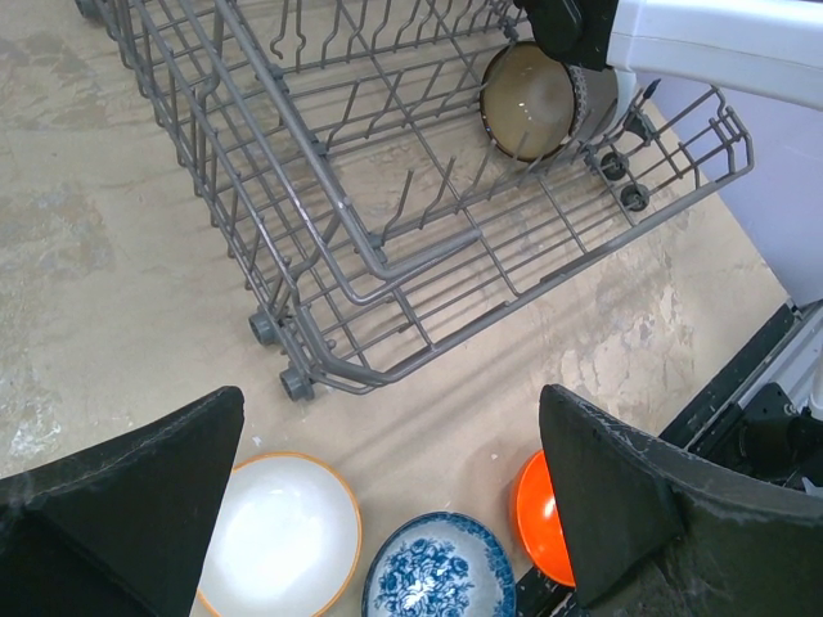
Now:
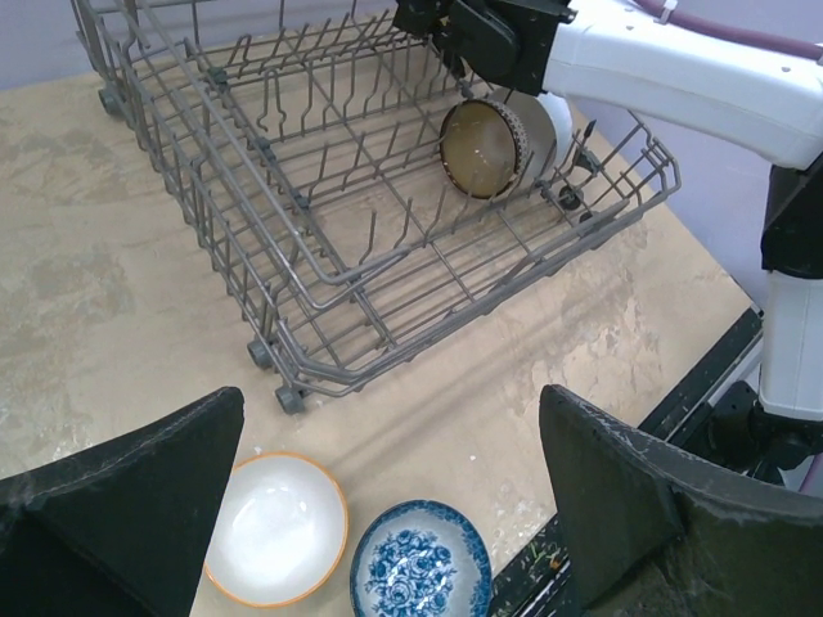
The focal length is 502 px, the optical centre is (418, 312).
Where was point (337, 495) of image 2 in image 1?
[349, 500]
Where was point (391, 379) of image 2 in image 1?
hidden
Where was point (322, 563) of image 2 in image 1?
[329, 580]
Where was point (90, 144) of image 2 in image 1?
[60, 53]
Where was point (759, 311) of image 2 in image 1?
[792, 306]
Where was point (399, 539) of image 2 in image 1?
[413, 548]
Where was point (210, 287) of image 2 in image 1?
[206, 244]
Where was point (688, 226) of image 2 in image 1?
[729, 208]
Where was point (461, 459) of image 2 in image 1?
[481, 458]
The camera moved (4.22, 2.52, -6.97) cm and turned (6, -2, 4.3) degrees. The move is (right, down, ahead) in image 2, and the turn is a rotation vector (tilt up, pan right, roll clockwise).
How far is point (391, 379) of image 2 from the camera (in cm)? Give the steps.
In image 1: hidden, so can't triangulate
Estimated depth ≈ 52.3 cm
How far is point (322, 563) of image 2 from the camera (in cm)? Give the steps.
In image 1: (329, 580)
Lens distortion: small
With the camera's turn undone = (329, 580) rotated by (-6, 2, -4.3) degrees = (365, 656)
Parallax in y = 656 - 563 = 93 px
Pixels from centre = 656 - 312 = 344 px
Depth = (focal length * move down - pixels from centre * move ahead) / parallax = (502 * 2.52 - 344 * (-6.97)) / 93 = (1265.04 - (-2397.68)) / 93 = 3662.72 / 93 = 39.4 cm
